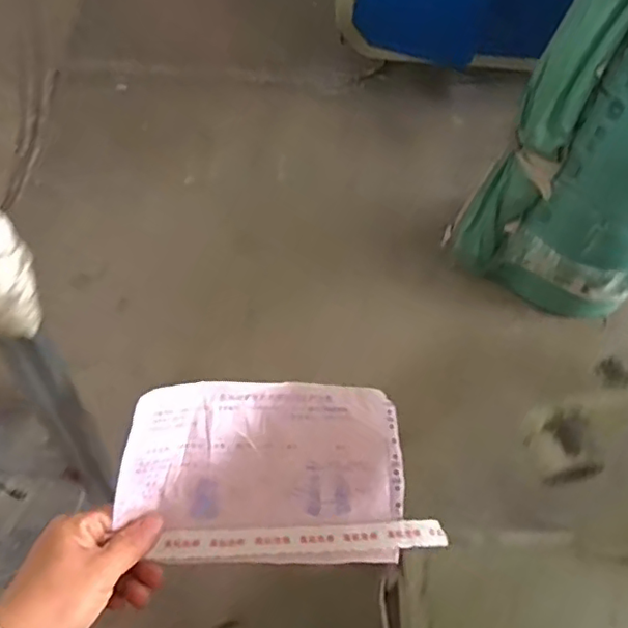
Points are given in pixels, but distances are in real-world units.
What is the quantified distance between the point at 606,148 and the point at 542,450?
37.40 inches

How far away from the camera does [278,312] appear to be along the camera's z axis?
1664 mm

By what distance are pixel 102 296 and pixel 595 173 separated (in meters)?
1.271

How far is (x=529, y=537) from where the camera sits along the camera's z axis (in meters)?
1.188

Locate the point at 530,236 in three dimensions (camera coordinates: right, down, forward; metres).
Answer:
(0.581, -0.208, 1.636)

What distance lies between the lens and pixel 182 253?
5.722ft

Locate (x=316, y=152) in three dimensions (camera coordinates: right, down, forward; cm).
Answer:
(0.8, -51.5, 194.6)

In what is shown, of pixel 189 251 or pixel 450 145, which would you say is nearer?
pixel 189 251

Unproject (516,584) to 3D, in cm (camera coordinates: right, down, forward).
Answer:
(36.1, 48.3, 108.4)

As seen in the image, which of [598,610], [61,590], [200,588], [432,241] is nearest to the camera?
[61,590]

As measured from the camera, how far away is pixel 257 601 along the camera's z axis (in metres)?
1.242

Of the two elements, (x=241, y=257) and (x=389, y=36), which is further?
(x=389, y=36)

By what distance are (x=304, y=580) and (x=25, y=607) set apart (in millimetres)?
970

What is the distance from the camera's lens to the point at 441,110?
2220 mm

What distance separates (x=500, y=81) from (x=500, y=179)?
798 mm

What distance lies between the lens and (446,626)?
1070 mm

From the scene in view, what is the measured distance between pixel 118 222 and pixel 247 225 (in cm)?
36.6

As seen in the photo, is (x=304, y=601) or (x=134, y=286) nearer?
(x=304, y=601)

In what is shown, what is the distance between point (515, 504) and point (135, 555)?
96.6 centimetres

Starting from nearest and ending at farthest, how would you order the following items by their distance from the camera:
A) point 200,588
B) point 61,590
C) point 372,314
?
point 61,590
point 200,588
point 372,314

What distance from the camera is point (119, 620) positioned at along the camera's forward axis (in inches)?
46.46

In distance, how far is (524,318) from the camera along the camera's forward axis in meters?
1.671

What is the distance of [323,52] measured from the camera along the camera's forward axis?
2312 millimetres
